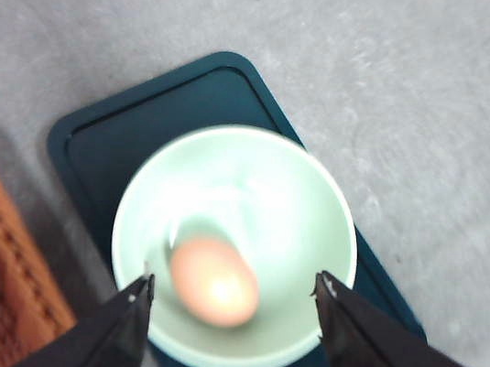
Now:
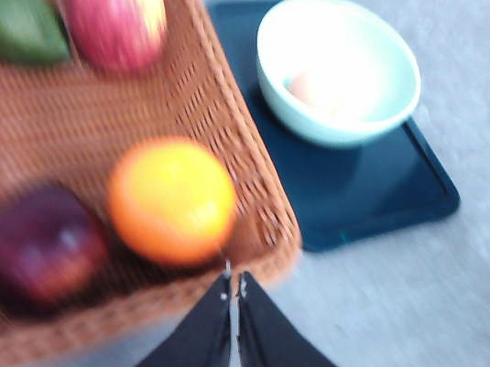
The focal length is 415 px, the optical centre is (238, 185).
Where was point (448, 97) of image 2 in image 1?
[403, 167]
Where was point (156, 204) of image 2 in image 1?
out of view
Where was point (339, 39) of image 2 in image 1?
[243, 157]
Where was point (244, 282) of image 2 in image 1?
on the gripper
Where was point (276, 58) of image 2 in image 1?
[160, 223]
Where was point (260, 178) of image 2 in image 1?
out of view
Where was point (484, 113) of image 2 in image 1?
[451, 177]
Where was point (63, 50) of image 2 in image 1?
out of view
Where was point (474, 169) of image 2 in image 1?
[445, 276]
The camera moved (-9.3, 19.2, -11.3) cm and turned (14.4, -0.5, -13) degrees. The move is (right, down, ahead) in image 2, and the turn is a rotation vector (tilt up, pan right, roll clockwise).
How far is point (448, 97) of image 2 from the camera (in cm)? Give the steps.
Same point in image 1: (403, 167)
Lens distortion: small
Corrected for the turn = (403, 167) rotated by (-14.4, 0.5, 13) degrees = (400, 312)
Disparity in y = 312 - 97 = 215 px
Pixels from centre = 312 - 185 = 127 px
Depth = (focal length × move down - pixels from centre × move ahead) / disparity = (415 × 19.2 - 127 × (-11.3)) / 215 = (7968 - (-1435.1)) / 215 = 9403.1 / 215 = 43.7 cm
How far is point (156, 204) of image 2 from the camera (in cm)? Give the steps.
Same point in image 1: out of view, so can't triangulate
Depth by eye ≈ 23.0 cm
